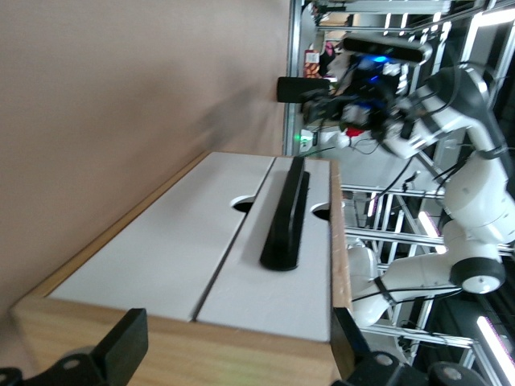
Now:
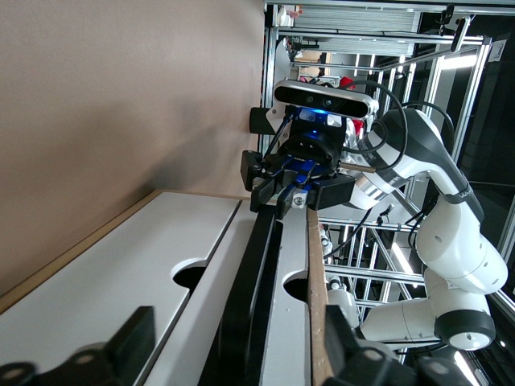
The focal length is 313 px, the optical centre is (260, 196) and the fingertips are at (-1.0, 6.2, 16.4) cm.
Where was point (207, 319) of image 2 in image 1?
[260, 228]
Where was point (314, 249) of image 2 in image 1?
[334, 190]
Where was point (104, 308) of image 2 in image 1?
[190, 220]
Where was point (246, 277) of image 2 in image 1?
[286, 199]
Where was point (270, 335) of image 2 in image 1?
[303, 237]
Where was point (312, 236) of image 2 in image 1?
[334, 182]
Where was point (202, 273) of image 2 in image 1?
[252, 205]
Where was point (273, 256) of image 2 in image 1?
[304, 194]
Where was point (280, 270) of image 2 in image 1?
[309, 203]
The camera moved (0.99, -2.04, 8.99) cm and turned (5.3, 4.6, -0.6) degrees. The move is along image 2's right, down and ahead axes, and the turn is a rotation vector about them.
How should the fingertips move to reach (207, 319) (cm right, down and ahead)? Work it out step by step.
Same point in image 1: (260, 228)
Lens distortion: small
With the camera's turn undone = (260, 228) rotated by (-5.3, -4.6, 0.6) degrees = (234, 258)
Shift in y = 258 - 319 = -61 px
Pixels from centre = 258 - 196 = 62 px
Depth = (focal length × move down - pixels from centre × move ahead) / shift = (313 × (-2.04) - 62 × 8.99) / (-61) = (-638.52 - 557.38) / (-61) = -1195.9 / (-61) = 19.6 cm
Right of the camera = (x - centre x) × depth / focal length = (207 - 260) × 19.6 / 313 = -3.3 cm
Down from the camera = (y - centre y) × depth / focal length = (319 - 196) × 19.6 / 313 = 7.7 cm
From the fingertips = (right, down, depth) - fingertips = (-3.3, 7.7, 19.6) - (-1.0, 6.2, 16.4) = (-2.3, 1.5, 3.2) cm
Between the fingers? no
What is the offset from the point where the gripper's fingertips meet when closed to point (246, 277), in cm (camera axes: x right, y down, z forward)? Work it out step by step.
Same point in image 1: (286, 199)
Lens distortion: small
With the camera's turn undone = (286, 199) rotated by (-5.3, -4.6, 0.6) degrees = (261, 228)
Shift in y = 228 - 277 = -49 px
Pixels from centre = 228 - 196 = 32 px
Depth = (focal length × move down - pixels from centre × move ahead) / shift = (313 × (-2.04) - 32 × 8.99) / (-49) = (-638.52 - 287.68) / (-49) = -926.2 / (-49) = 18.9 cm
Right of the camera = (x - centre x) × depth / focal length = (246 - 260) × 18.9 / 313 = -0.8 cm
Down from the camera = (y - centre y) × depth / focal length = (277 - 196) × 18.9 / 313 = 4.9 cm
From the fingertips = (right, down, depth) - fingertips = (-0.8, 4.9, 18.9) - (-1.0, 6.2, 16.4) = (0.2, -1.3, 2.5) cm
Between the fingers? no
